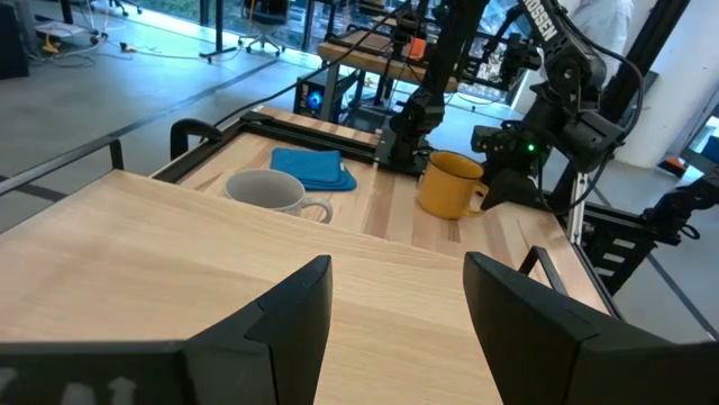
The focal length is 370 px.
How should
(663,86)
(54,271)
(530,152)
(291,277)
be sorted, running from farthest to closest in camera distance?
(663,86), (530,152), (54,271), (291,277)

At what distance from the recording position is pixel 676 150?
14.138ft

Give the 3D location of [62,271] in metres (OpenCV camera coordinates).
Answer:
(-0.201, 0.043, 0.240)

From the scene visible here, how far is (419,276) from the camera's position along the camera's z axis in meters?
0.32

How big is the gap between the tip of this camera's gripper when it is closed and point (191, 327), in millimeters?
176

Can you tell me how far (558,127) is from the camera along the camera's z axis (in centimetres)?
54.9

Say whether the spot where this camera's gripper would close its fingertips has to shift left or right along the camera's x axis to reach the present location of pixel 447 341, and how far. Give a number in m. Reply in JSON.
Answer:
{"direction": "right", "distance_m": 0.053}

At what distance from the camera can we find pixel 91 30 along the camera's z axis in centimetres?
370.8

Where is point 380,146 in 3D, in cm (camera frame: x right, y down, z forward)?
(4.2, -14.4, 88.1)

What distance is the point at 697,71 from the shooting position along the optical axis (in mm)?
3883

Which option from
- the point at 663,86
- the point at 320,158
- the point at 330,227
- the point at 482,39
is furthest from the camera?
the point at 663,86

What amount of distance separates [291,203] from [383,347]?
1.025 feet

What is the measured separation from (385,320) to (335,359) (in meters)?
0.05

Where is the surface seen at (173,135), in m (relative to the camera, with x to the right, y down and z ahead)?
(-0.375, -0.141, 0.718)

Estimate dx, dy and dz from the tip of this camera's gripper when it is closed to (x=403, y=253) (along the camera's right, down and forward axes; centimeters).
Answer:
(2.8, 2.5, 23.1)

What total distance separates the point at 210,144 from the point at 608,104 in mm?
791

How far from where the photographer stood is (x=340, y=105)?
114.60 inches

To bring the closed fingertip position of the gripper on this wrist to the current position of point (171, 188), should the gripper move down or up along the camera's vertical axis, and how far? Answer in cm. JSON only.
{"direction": "up", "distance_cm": 3.7}

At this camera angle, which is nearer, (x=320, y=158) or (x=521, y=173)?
(x=521, y=173)

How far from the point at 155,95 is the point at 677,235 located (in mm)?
3549

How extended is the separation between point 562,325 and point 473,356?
0.750 feet

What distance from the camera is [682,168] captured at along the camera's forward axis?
14.138ft

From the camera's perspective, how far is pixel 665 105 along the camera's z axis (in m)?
4.10

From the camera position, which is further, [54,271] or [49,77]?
[49,77]

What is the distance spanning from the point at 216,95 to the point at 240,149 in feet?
9.95

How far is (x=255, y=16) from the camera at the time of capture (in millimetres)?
4636

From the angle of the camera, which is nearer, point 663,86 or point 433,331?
point 433,331
